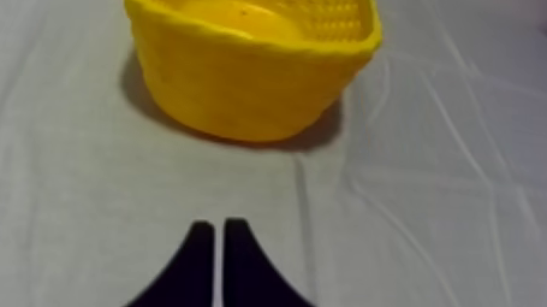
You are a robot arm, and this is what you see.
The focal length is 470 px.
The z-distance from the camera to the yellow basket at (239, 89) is 29.8 cm.
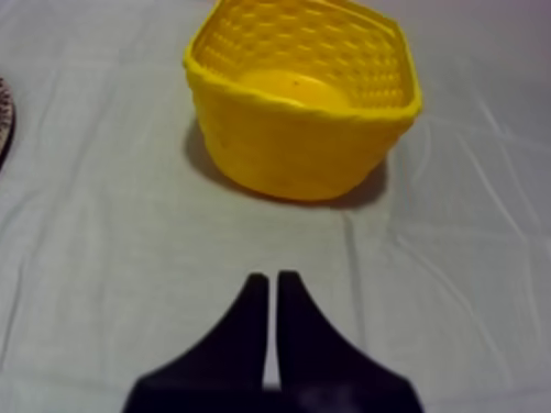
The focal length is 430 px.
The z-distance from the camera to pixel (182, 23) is 51.8 cm.
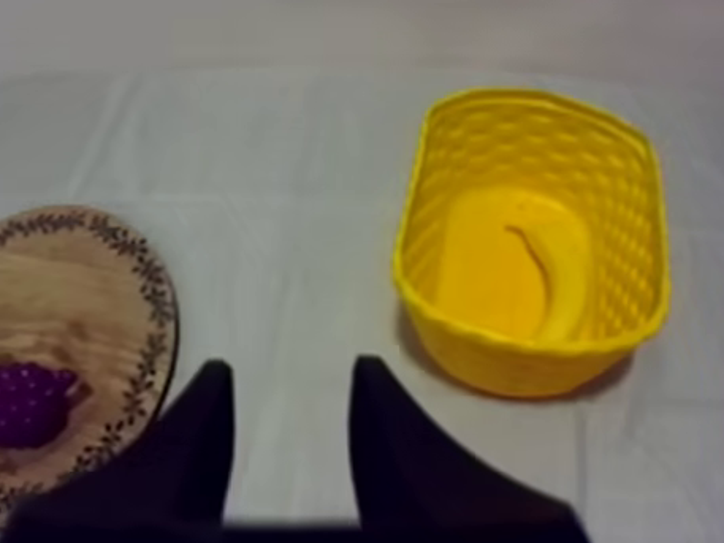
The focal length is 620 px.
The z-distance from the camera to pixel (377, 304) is 47.4 cm.
